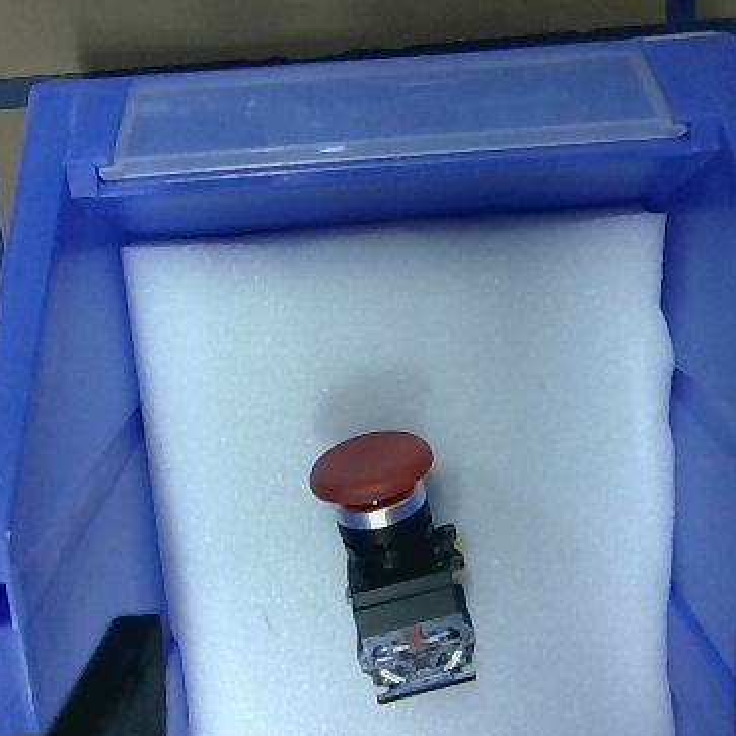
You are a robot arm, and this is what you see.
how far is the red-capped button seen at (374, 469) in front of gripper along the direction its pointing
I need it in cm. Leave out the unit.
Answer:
11.9
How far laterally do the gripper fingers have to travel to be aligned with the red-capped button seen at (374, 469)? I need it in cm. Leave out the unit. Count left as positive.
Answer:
+1.7
